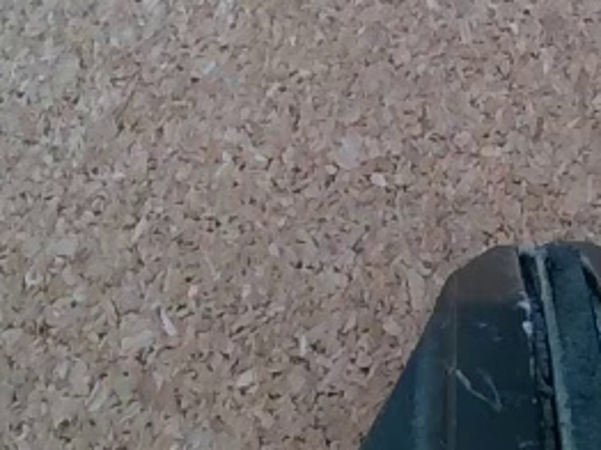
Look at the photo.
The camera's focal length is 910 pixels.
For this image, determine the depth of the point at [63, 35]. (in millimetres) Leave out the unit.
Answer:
132
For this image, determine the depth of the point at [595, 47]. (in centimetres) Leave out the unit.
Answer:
11.7
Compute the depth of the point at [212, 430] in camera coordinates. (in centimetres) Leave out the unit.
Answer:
10.4
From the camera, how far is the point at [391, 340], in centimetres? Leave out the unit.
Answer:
10.4
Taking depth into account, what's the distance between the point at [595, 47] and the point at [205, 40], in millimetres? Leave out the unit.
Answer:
53
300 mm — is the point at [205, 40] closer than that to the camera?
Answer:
Yes
